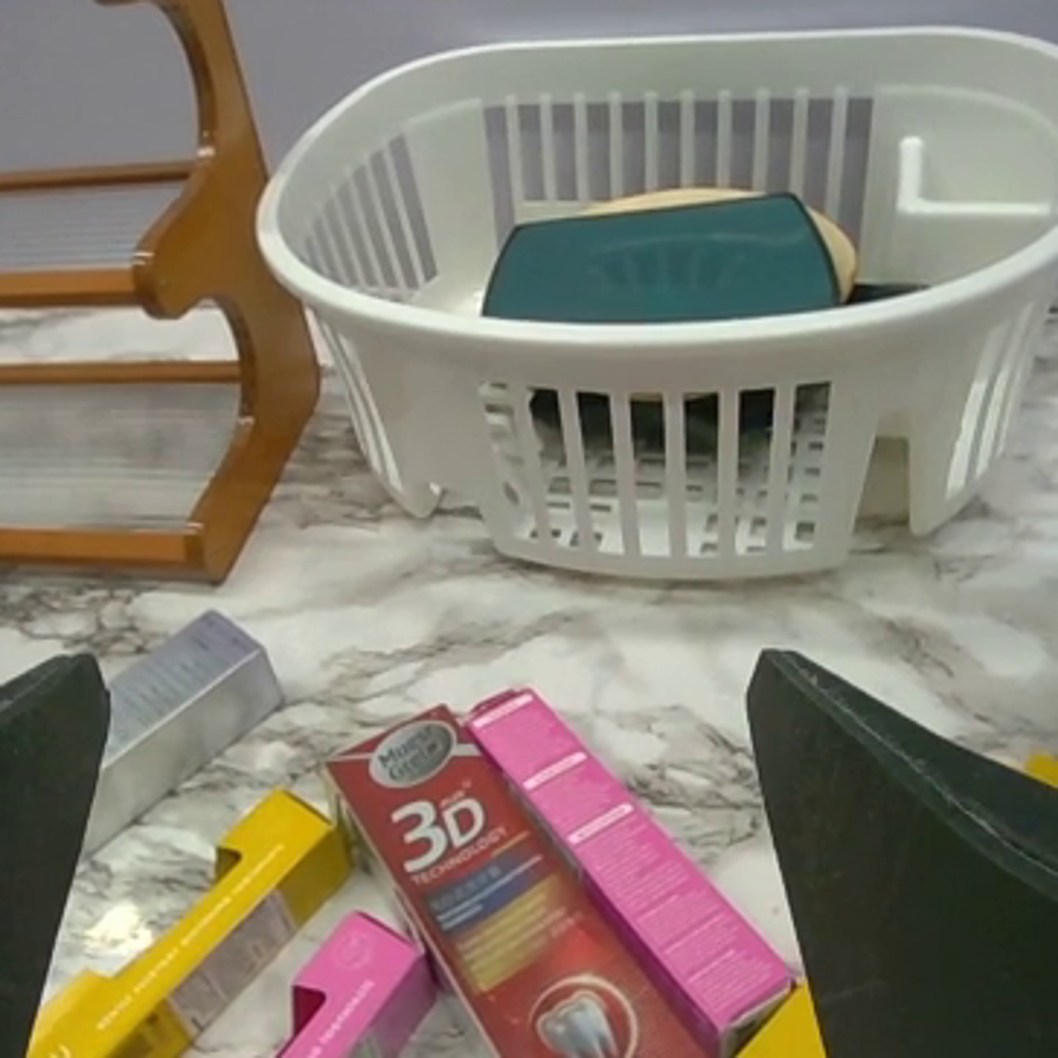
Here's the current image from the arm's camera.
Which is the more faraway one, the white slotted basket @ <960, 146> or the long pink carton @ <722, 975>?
The white slotted basket

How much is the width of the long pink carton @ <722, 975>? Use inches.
1.4 in

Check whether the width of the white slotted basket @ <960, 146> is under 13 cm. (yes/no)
No

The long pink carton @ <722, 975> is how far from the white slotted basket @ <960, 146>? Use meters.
0.484 m

